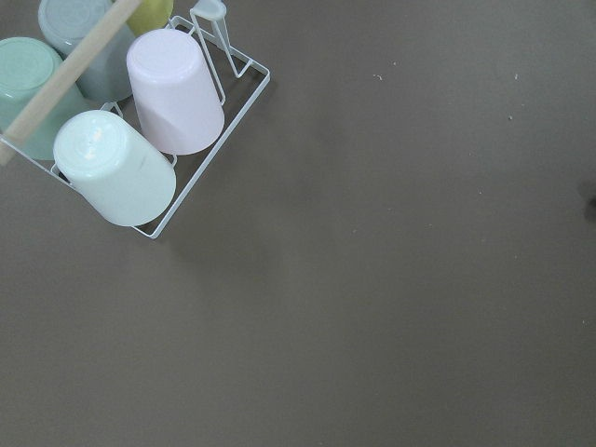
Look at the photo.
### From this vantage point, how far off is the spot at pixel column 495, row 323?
~458 mm

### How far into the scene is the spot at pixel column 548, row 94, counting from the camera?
~515 mm

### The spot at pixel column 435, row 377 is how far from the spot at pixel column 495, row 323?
~87 mm

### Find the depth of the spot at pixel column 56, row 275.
~450 mm

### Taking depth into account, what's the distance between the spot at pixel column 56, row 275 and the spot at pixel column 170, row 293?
~121 mm

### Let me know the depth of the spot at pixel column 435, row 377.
~445 mm

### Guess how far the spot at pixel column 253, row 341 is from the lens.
~445 mm

